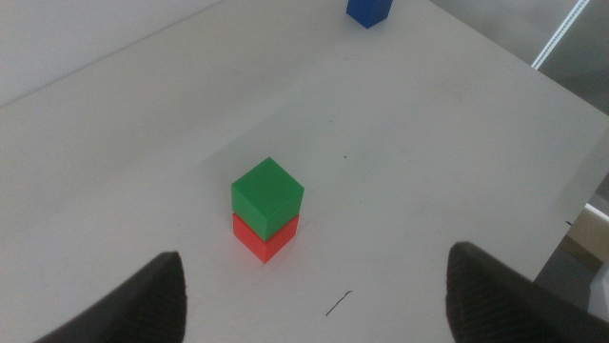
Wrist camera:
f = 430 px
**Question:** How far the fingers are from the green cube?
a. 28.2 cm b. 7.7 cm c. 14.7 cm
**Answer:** a.

